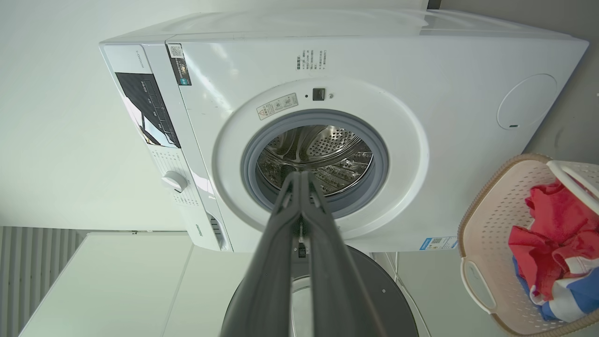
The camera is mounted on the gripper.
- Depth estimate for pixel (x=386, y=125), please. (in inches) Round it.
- 18 in.
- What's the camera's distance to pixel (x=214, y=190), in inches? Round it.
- 22 in.
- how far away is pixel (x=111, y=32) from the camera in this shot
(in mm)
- 784 mm.
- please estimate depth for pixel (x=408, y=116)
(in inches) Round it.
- 18 in.
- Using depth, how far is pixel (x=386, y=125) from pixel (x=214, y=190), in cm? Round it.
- 42 cm.
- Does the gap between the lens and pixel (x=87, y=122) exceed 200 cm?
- No.
